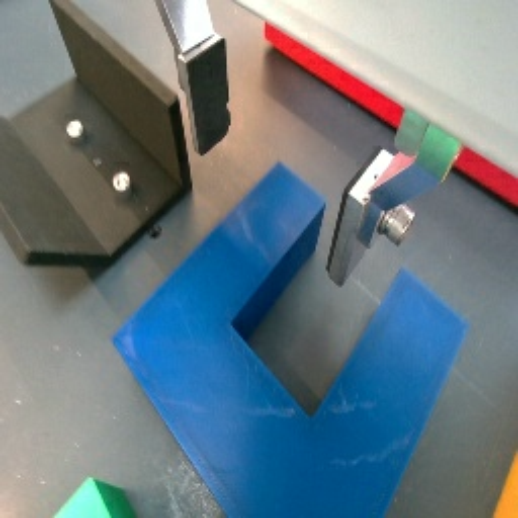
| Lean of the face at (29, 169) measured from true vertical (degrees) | 39 |
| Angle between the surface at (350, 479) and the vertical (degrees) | 89 |
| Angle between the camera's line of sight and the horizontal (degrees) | 57 |
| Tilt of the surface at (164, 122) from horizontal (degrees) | 89 |
